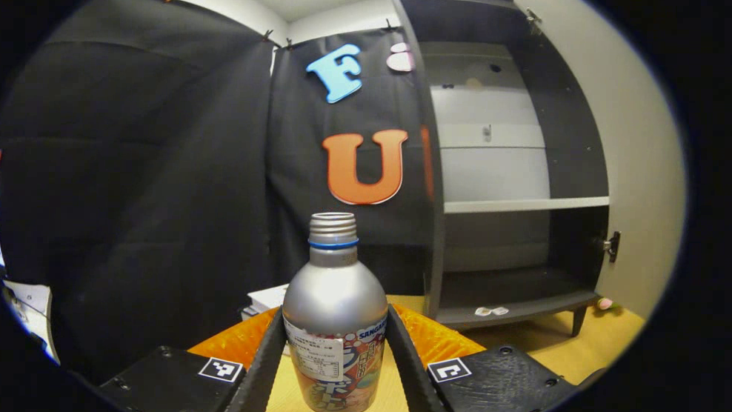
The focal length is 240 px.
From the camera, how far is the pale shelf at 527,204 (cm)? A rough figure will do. 28 cm
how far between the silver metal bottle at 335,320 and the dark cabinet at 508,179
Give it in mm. 601 mm
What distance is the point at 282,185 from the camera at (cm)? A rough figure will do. 86 cm
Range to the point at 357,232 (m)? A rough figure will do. 0.80 m
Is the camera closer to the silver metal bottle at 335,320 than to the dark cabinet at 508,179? yes
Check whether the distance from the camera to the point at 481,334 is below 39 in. yes
